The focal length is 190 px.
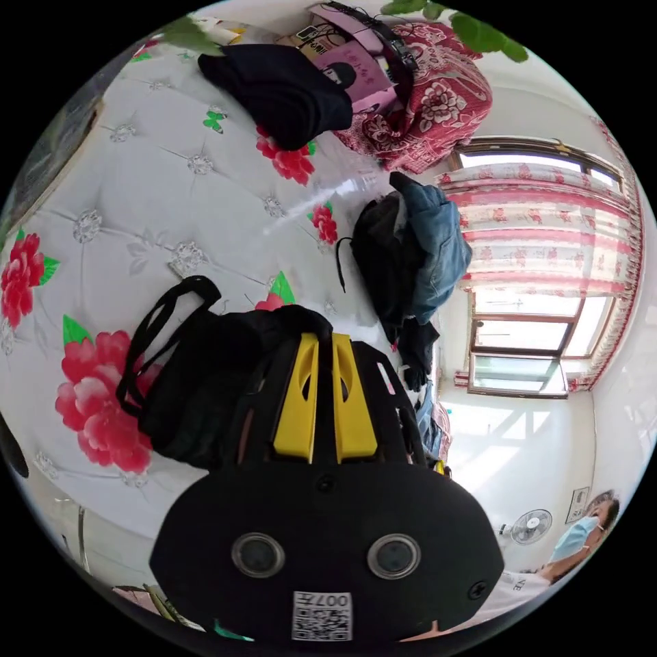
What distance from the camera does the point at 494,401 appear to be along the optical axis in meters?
1.741

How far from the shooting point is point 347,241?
367 millimetres

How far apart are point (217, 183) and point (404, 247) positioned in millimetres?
321

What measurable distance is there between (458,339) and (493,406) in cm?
100.1

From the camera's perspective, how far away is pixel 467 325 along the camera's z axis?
171.5cm

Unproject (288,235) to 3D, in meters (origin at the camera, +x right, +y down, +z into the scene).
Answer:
(-0.057, -0.134, 0.242)

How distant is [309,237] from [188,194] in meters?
0.183

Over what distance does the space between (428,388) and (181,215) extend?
1.374 m

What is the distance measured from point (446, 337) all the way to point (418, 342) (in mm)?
1704

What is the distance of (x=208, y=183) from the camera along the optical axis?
0.143 m

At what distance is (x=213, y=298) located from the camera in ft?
0.545

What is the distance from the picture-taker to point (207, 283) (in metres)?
0.160

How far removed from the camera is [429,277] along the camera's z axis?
0.322 meters

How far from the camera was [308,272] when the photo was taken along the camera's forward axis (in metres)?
0.278

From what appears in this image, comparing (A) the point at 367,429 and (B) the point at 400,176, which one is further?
(B) the point at 400,176

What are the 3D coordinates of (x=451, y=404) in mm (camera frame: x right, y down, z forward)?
(1575, 914, 2101)

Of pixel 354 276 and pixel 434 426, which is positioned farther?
pixel 434 426

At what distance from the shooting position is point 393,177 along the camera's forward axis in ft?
1.181

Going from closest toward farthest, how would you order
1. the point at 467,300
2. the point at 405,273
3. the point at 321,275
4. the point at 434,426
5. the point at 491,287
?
the point at 321,275
the point at 405,273
the point at 434,426
the point at 491,287
the point at 467,300

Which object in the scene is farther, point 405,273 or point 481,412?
point 481,412

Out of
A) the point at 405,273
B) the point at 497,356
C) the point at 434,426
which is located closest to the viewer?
the point at 405,273

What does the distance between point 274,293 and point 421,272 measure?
268mm

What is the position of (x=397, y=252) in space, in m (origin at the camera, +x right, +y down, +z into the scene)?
(0.135, -0.159, 0.346)
